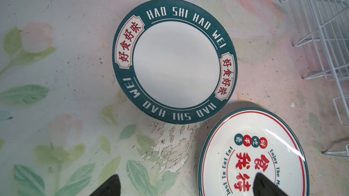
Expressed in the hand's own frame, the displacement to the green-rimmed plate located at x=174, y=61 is 15 millimetres to the left, 44 millimetres up and 156 millimetres forward.
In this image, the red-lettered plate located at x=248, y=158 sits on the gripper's right.
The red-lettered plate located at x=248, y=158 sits 233 millimetres from the camera.
